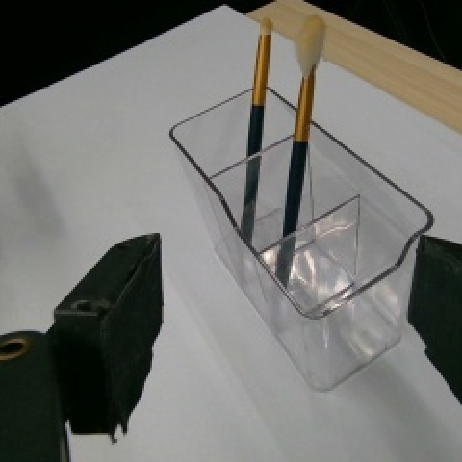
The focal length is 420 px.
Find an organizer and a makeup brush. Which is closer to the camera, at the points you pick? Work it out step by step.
Organizer: pixel (332, 307), depth ≈ 15.9 cm
Makeup brush: pixel (264, 41), depth ≈ 21.8 cm
Compare the depths: 15.9 < 21.8
Closer: organizer
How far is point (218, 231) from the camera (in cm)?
23.2
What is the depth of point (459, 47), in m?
1.304
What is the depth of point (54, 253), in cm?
32.5
